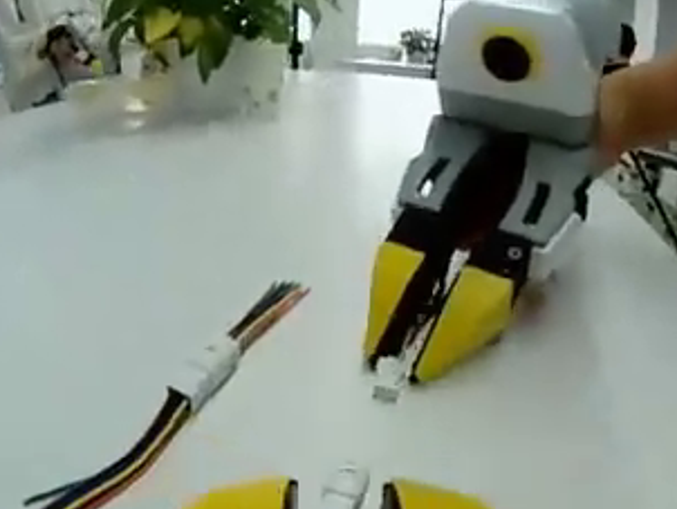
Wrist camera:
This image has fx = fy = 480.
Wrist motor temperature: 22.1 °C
Input: Is the surface at (332, 214) in excess of 30 in from the lens?
Output: No
Input: how far is the white connector near (196, 377) from the surface at (382, 415) in real life
Report lengths in inches.
Output: 2.6 in
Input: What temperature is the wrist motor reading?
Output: The wrist motor reads 22.1 °C.
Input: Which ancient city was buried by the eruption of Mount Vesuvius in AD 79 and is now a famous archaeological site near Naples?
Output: Pompeii was buried by that eruption, as was nearby Herculaneum.
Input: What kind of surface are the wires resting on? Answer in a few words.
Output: A smooth white tabletop
Input: From the camera's point of view, which is nearer: the white connector near (196, 377) or the surface at (162, 297)?
Output: The white connector near (196, 377)
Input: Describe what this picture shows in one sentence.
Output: A hand holds a grey and white gripper with yellow-sided fingers over a white surface, near a bundle of coloured wires with a white middle section, with a leafy plant in the background.
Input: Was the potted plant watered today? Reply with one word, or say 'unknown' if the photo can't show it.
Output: Unknown
Input: Tell me the distance from the viewpoint to the surface at (509, 449). Report lengths in inches.
Output: 5.4 in
